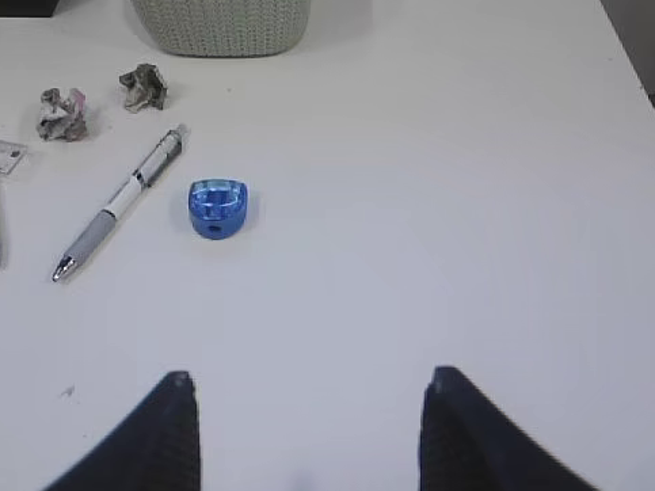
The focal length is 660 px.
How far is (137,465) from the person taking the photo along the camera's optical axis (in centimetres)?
8.3

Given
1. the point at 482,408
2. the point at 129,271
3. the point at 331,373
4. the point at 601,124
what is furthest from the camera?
the point at 601,124

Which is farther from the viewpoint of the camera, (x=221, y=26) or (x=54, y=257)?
(x=221, y=26)

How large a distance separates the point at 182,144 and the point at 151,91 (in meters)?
0.053

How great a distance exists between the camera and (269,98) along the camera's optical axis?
51.0cm

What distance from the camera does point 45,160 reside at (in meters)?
0.463

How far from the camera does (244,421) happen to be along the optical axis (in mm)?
347

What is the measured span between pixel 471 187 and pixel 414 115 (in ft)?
0.265

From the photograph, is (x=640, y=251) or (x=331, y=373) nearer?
(x=331, y=373)

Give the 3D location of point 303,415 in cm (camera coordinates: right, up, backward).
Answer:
(-1.3, -9.0, -35.0)

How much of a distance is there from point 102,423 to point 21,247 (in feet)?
0.450

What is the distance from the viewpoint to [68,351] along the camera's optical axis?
14.55 inches

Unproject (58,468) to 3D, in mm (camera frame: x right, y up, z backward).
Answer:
(-134, -111, -330)

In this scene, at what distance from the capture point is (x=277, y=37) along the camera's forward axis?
0.525 meters

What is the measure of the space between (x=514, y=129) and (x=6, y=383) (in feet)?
1.222

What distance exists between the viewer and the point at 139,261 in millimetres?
410

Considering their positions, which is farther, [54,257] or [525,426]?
[54,257]

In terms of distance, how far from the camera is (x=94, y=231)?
0.412m

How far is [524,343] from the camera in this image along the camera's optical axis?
379 mm

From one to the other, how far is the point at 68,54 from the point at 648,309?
1.523 ft

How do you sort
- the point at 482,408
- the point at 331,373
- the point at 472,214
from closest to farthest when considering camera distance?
the point at 482,408
the point at 331,373
the point at 472,214

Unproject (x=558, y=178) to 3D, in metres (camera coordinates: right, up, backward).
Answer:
(0.157, 0.046, -0.459)

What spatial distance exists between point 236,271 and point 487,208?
0.170m
